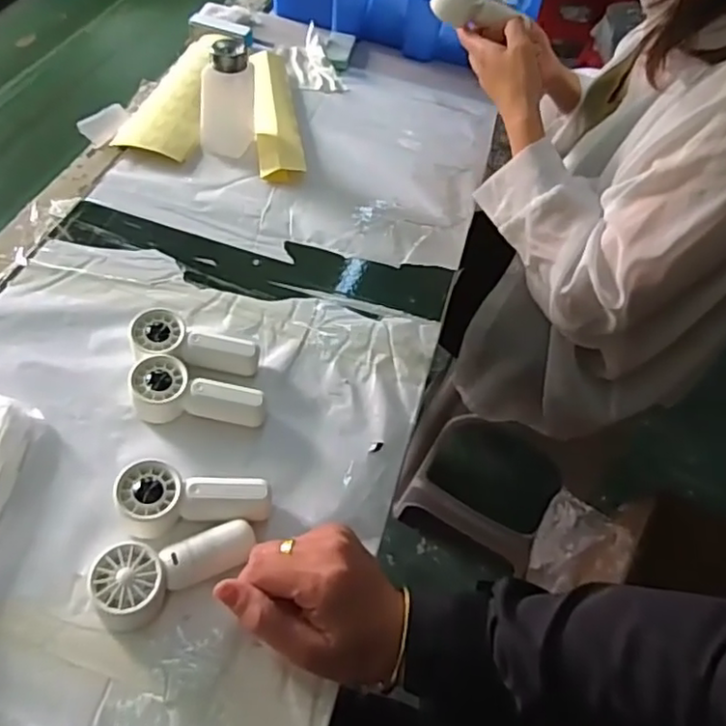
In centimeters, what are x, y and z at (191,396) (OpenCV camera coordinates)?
(-13.9, 2.4, 50.7)

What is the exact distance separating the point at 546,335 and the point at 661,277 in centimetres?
20.1

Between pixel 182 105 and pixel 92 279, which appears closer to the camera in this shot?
pixel 92 279

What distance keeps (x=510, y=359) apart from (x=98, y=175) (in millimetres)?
547

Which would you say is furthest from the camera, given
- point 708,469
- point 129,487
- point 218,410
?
point 708,469

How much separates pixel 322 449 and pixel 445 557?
82.5 centimetres

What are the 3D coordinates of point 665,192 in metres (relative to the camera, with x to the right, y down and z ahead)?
(0.257, -0.150, 0.559)

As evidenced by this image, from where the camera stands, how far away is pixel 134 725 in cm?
39.9

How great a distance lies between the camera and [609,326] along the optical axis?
0.634 m

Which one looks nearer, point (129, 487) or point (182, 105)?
point (129, 487)

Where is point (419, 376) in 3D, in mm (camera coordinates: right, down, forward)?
(49, 8, 591)

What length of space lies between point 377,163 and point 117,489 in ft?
1.664

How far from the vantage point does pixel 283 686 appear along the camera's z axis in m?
0.430

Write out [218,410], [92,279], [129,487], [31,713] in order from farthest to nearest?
[92,279] → [218,410] → [129,487] → [31,713]

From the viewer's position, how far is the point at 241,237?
653 mm

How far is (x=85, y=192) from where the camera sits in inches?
25.95

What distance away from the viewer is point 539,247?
0.655 m

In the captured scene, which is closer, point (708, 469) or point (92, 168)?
point (92, 168)

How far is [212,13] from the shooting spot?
0.901 meters

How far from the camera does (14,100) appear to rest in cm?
75.1

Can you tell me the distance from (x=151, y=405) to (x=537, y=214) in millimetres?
412

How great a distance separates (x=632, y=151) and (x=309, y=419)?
39.4cm

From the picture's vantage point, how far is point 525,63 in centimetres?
61.3
